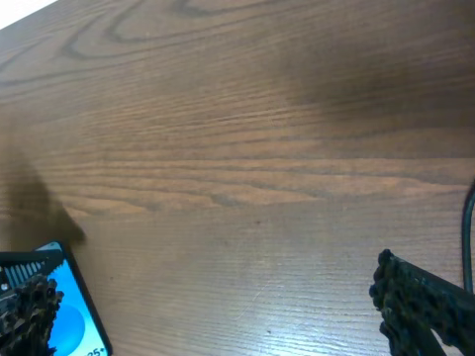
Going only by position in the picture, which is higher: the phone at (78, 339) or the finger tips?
The finger tips are higher in the picture.
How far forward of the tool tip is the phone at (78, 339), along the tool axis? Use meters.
Estimated 0.171m.
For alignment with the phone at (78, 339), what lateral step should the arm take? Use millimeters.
Roughly 136mm left.
